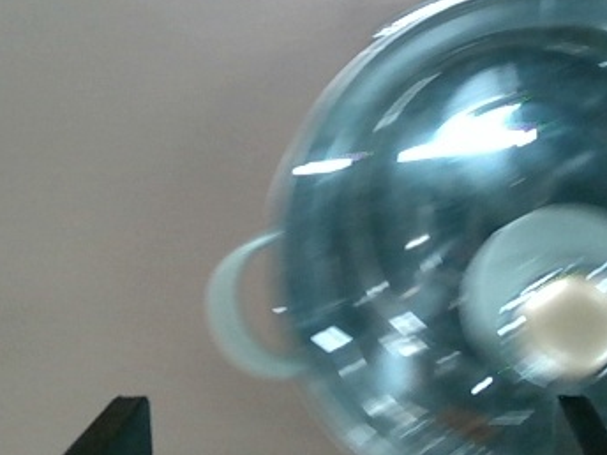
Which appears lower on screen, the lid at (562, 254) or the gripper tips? the gripper tips
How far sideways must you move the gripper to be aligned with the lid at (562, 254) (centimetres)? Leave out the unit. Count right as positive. +7.5
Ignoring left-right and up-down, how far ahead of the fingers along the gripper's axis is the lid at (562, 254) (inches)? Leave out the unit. 4.2
